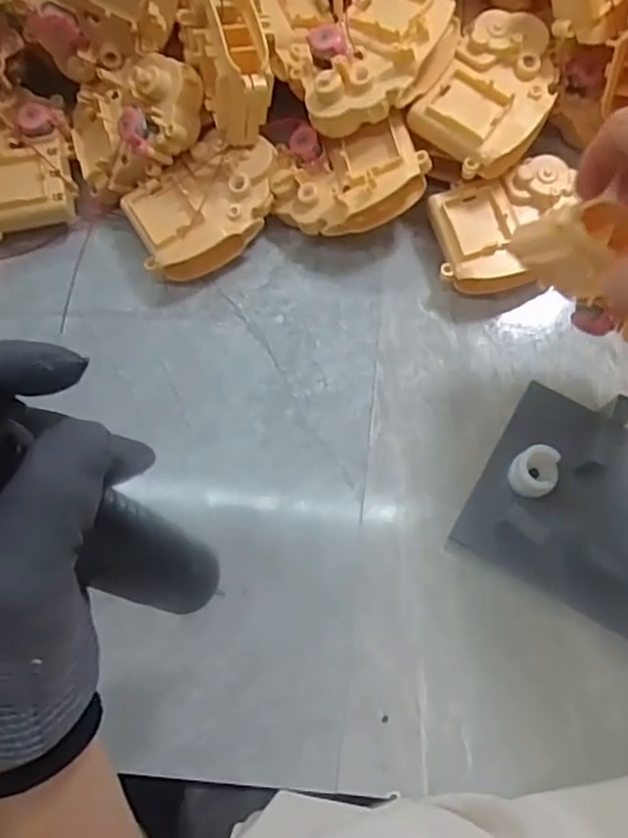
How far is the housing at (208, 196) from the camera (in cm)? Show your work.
Opposite edges: (146, 249), (275, 150)
Real size ≈ 10.2 cm
Size in pixels = √((275 − 146)² + (249 − 150)²) = 163 px
Focal length ≈ 670 px
Depth = focal length × real size / size in pixels = 670 × 10.2 / 163 = 41.9 cm
